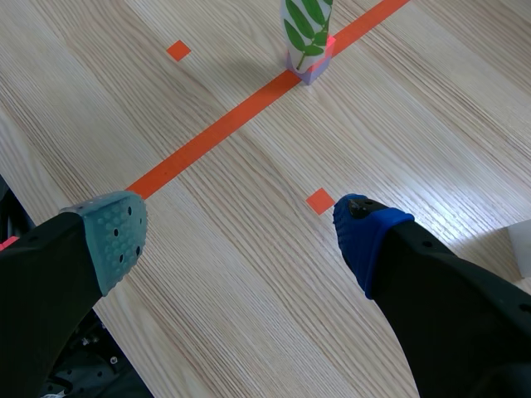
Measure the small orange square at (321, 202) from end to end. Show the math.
Real span ≈ 1.8 cm
Opposite edges: (314, 193), (326, 209)
Apparent span = √((326 - 314)² + (209 - 193)²) = 20 px
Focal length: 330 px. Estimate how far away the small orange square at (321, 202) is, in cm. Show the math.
Depth = focal length · real span / apparent span = 330 · 1.8 / 20 = 29.7 cm
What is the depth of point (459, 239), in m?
0.293
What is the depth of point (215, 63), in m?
0.342
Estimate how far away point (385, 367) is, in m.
0.263
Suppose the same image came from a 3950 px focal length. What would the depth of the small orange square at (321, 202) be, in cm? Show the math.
Depth = focal length · real span / apparent span = 3950 · 1.8 / 20 = 355.5 cm
